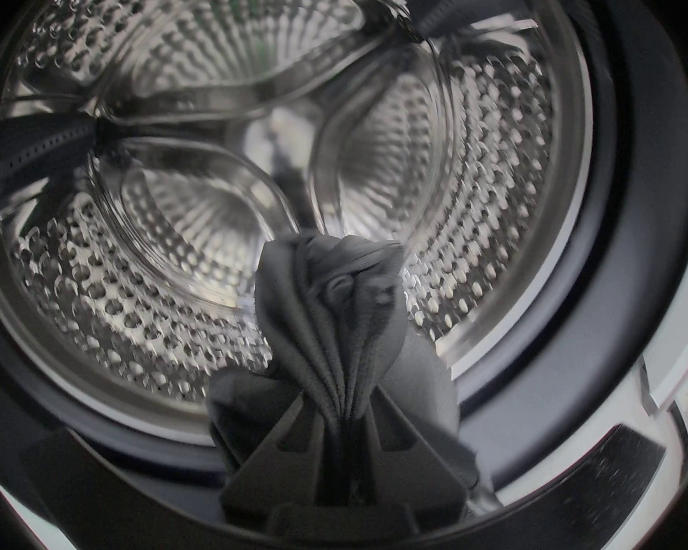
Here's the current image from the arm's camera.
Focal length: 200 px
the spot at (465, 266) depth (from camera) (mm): 227
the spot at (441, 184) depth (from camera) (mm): 269
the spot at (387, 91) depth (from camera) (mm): 185
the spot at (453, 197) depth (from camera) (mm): 255
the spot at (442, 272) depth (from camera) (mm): 255
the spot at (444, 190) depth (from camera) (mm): 268
